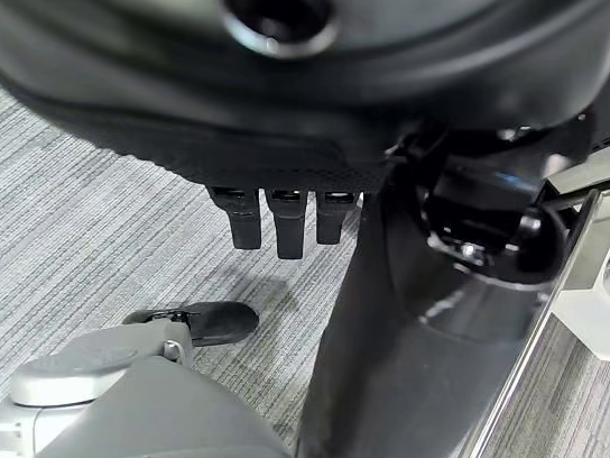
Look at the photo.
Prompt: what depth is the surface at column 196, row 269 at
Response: 23.4 inches

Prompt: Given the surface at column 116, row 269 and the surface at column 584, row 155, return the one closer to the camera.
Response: The surface at column 584, row 155

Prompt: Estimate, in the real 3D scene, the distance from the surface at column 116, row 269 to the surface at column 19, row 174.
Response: 8.1 inches

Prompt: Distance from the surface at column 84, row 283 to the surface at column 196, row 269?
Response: 6.5 inches

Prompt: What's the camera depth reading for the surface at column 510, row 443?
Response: 25.8 inches

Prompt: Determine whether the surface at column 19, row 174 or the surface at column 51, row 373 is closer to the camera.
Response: The surface at column 51, row 373

